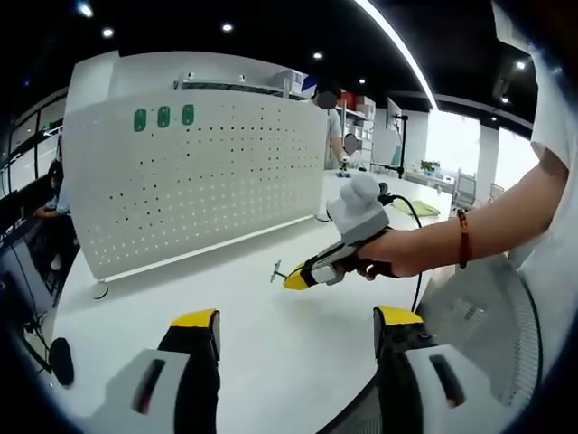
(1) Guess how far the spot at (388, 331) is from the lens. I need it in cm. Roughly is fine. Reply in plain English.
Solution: The spot at (388, 331) has a depth from the camera of 8 centimeters.
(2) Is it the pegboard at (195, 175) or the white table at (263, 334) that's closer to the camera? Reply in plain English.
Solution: Comparing how far the pegboard at (195, 175) and the white table at (263, 334) are from the camera, the nearer is the white table.
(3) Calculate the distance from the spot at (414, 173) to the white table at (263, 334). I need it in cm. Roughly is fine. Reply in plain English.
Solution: The white table at (263, 334) lies at a distance from the spot at (414, 173) of about 352 centimeters.
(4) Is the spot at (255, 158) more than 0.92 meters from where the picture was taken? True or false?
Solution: False.
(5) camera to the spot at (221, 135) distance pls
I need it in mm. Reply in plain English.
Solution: From the viewpoint of this photo, the spot at (221, 135) is 363 millimeters away.
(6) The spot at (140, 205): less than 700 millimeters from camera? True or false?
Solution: True.
